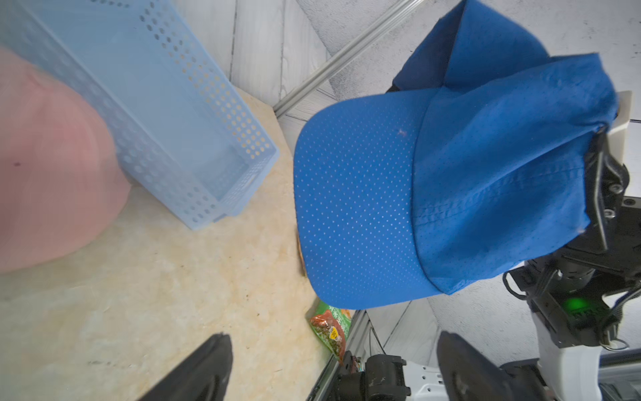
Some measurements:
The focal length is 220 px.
pre-approach end effector alignment for the basket @ (194, 146) (mm; use signs: + is right and down)	(-238, -6)
the basket @ (194, 146) observed depth (mm)	400
